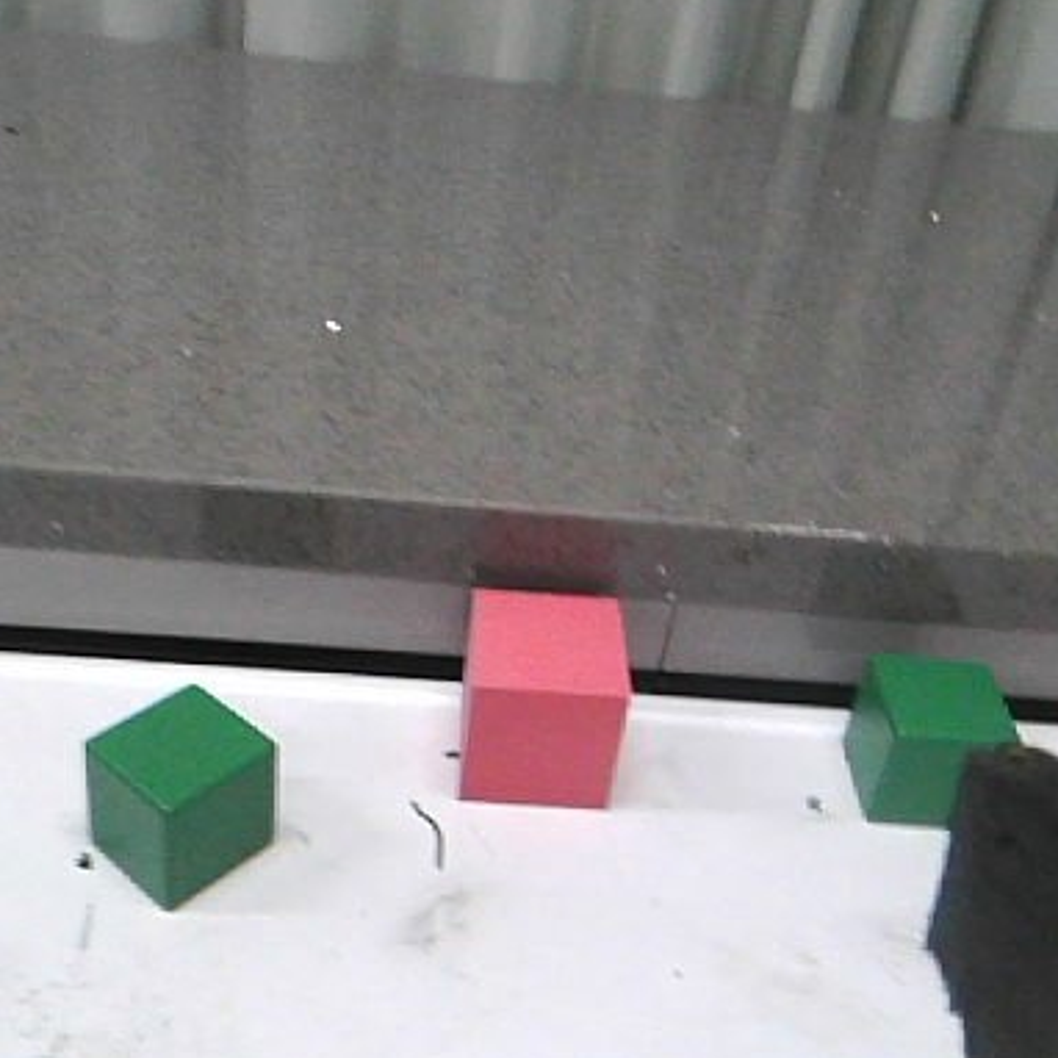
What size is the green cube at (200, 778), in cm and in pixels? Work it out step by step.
Actual size ≈ 7.1 cm
Edges: (98, 847), (261, 738)
Apparent size = √((261 − 98)² + (847 − 738)²) = 196 px
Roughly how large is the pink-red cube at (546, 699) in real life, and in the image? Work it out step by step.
Actual size ≈ 8.0 cm
Edges: (540, 801), (553, 594)
Apparent size = √((553 − 540)² + (801 − 594)²) = 207 px
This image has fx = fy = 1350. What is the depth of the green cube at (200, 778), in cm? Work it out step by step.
Distance = focal length × actual size / apparent size = 1350 × 7.1 / 196 = 48.9 cm
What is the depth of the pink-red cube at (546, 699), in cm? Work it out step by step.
Distance = focal length × actual size / apparent size = 1350 × 8.0 / 207 = 52.2 cm
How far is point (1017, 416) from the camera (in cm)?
63.9
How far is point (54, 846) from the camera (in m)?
0.488
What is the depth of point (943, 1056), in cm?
45.0
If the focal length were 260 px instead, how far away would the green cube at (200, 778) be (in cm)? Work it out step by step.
Distance = focal length × actual size / apparent size = 260 × 7.1 / 196 = 9.4 cm
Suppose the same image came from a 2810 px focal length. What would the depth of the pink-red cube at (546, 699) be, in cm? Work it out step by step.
Distance = focal length × actual size / apparent size = 2810 × 8.0 / 207 = 108.6 cm
